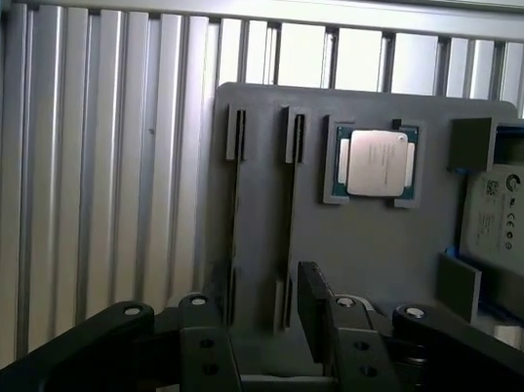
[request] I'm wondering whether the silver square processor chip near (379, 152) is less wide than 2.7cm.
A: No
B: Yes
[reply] A
